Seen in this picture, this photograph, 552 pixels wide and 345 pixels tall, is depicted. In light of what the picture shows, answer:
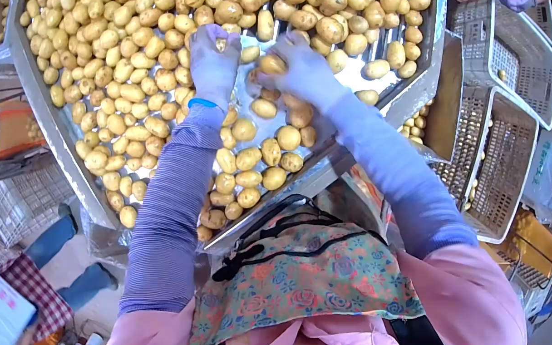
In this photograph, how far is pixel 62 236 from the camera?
1.410 m

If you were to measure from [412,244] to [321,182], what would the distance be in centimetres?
24.1

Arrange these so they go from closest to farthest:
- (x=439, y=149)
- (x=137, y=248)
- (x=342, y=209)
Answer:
(x=137, y=248) → (x=342, y=209) → (x=439, y=149)

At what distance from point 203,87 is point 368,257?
0.308m

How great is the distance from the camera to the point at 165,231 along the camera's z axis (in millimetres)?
315

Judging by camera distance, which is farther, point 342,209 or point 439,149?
point 439,149

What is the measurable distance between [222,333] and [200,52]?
1.181 ft

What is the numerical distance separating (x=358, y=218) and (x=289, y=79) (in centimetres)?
27.0

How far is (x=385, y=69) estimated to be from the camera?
1.580 ft

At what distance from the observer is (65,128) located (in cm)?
51.1

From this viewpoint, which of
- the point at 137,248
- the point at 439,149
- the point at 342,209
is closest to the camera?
the point at 137,248

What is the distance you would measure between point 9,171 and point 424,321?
4.340 ft

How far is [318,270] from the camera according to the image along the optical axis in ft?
0.918

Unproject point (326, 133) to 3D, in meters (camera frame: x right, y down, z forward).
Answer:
(0.102, -0.078, 0.548)

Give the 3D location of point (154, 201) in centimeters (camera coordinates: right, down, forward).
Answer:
(-15.3, 3.6, 32.8)

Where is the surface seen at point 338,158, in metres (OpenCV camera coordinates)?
(0.116, -0.026, 0.509)

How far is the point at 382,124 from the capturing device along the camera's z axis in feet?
1.253

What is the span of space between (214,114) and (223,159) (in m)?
0.176

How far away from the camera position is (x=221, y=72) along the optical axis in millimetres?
375

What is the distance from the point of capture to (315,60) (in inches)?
16.01

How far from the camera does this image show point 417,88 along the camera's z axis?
0.467 m
